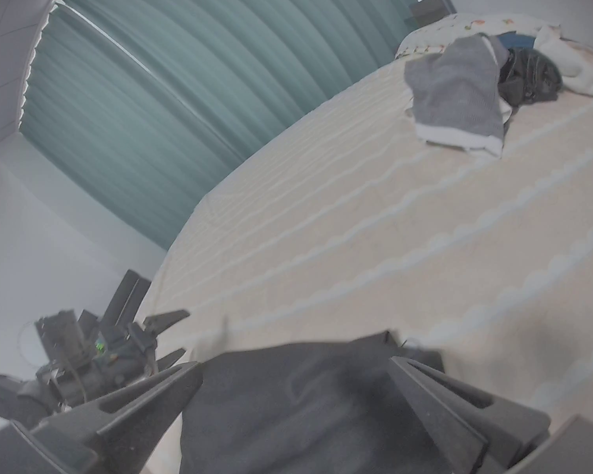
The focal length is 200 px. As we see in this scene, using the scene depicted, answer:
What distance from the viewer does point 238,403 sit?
15.8 cm

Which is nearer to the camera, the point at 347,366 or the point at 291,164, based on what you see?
the point at 347,366

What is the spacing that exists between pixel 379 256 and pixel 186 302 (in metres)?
0.473

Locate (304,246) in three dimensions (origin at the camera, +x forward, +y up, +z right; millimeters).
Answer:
(308, -14, 12)

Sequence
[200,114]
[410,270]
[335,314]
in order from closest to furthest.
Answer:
[410,270]
[335,314]
[200,114]

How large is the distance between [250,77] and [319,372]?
161.6 cm

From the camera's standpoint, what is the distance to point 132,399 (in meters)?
0.041

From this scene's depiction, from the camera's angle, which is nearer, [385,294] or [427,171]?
[385,294]

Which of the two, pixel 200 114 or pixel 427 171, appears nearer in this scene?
pixel 427 171

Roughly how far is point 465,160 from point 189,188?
2.008 metres

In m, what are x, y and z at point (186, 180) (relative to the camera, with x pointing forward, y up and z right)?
(1.709, 0.540, -1.000)

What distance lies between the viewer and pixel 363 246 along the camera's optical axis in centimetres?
23.7

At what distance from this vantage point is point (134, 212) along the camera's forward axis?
6.256 feet

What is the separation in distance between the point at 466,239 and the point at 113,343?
1.451ft

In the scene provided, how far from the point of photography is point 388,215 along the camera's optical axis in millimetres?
241

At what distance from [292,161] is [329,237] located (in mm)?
410

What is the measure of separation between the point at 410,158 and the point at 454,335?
0.255 metres

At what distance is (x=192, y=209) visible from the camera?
193.5 cm

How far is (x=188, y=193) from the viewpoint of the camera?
1808 millimetres

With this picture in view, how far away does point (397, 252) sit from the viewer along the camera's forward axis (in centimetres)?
20.2

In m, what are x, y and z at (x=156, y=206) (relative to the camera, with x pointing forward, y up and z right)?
(1.880, 0.360, -1.466)

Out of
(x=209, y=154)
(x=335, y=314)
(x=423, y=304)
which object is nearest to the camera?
(x=423, y=304)

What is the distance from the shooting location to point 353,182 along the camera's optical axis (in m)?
0.337
